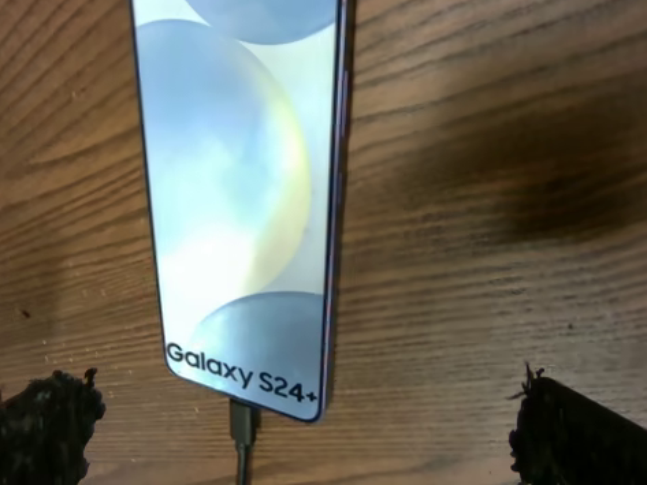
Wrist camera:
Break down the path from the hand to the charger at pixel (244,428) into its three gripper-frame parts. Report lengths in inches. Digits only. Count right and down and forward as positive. [-1.1, 3.3, 2.7]
